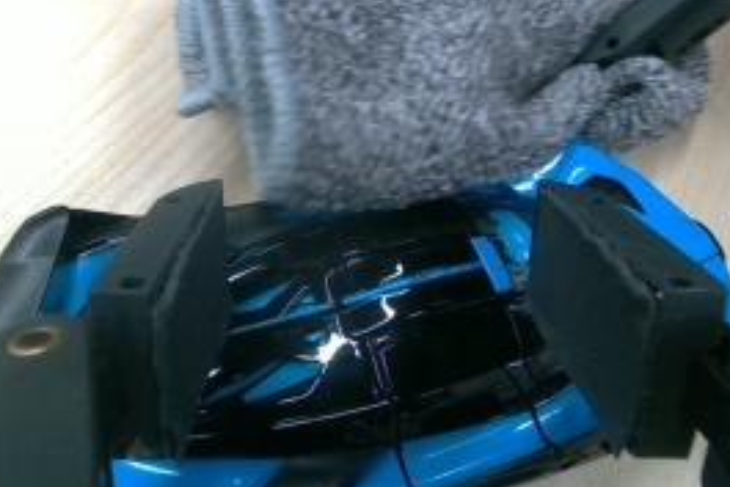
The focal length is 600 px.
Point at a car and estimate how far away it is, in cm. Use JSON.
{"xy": [389, 403], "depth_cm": 9.1}
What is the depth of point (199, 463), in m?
0.082
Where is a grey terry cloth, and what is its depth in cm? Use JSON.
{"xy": [384, 45], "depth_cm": 12.6}
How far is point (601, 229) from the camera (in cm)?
7.6
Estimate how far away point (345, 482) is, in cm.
9.2
